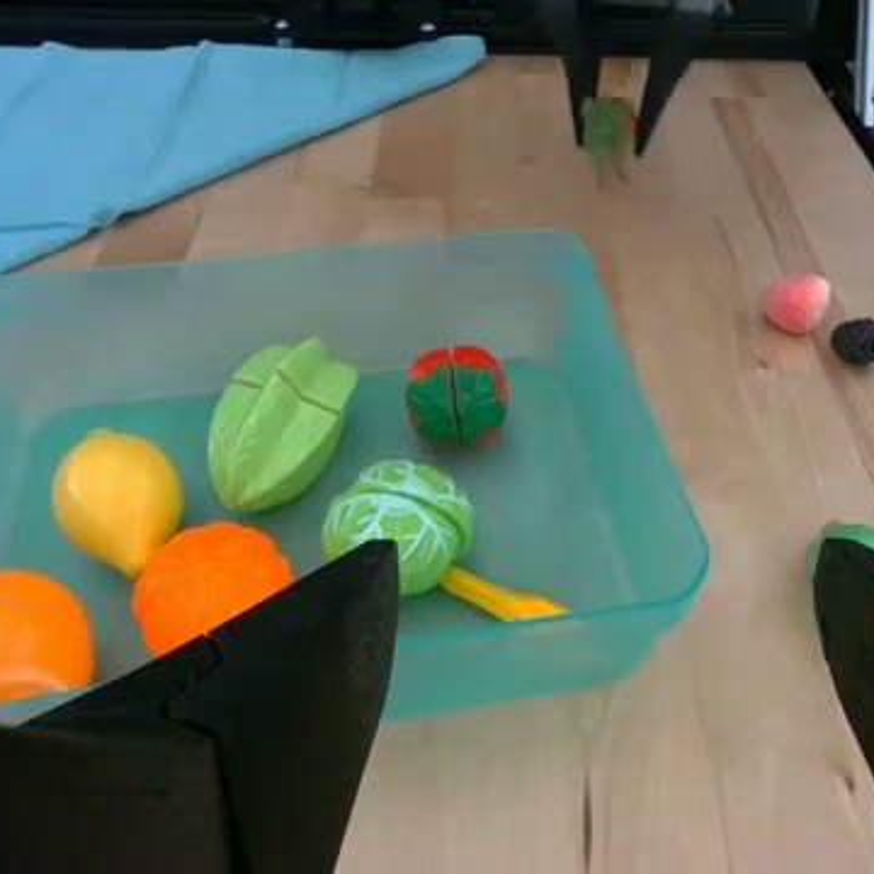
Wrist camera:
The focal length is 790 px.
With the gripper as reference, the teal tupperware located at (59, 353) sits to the left.
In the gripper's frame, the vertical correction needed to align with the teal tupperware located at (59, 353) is 2.1cm down.
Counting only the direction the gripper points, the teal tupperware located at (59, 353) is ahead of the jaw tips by 22.9cm.
